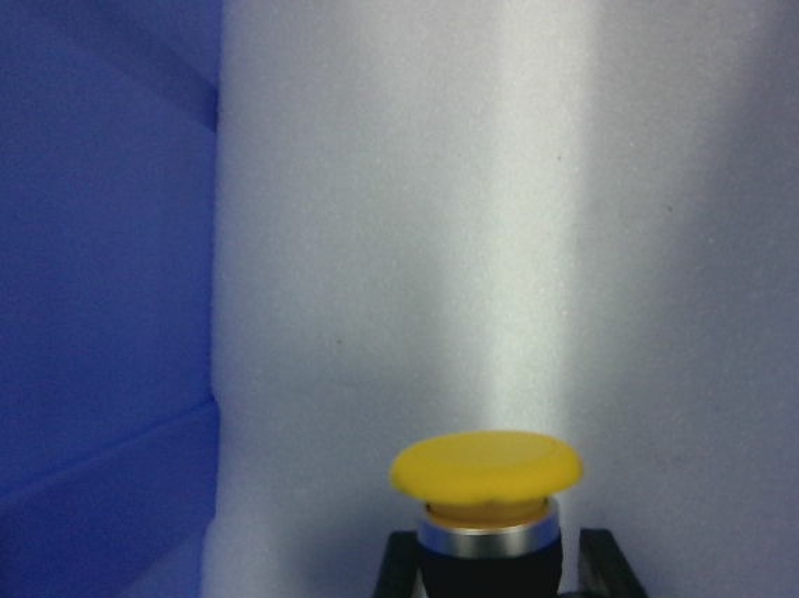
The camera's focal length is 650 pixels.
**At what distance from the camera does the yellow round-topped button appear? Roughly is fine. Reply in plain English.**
The yellow round-topped button sits 143 millimetres from the camera.

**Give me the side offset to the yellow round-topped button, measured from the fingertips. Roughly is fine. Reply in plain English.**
The left-right offset of the yellow round-topped button with respect to the end effector is 7 millimetres left.

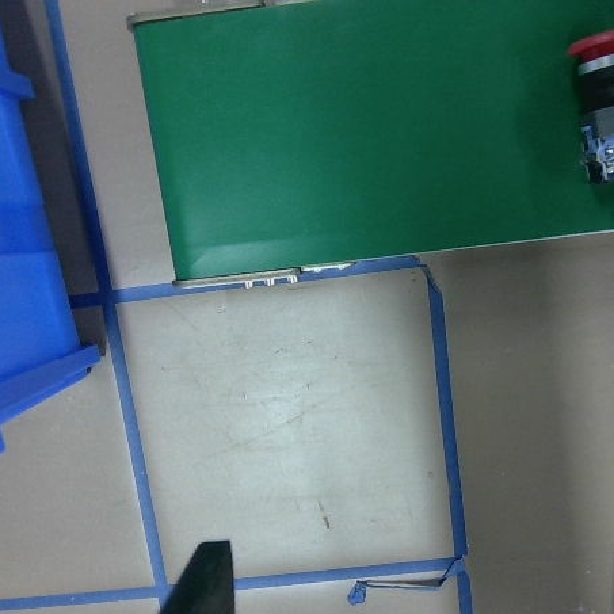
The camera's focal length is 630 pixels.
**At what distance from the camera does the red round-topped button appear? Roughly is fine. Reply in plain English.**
The red round-topped button sits 341 millimetres from the camera.

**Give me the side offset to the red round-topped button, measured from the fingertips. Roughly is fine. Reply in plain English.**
The left-right offset of the red round-topped button with respect to the end effector is 111 millimetres right.

